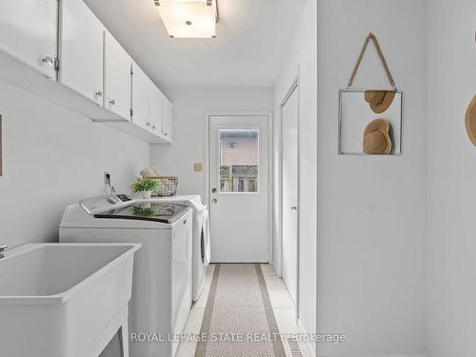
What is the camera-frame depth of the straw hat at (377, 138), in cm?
197.2
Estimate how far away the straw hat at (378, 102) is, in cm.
197.2
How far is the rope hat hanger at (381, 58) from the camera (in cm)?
195.7
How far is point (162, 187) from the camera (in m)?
3.54
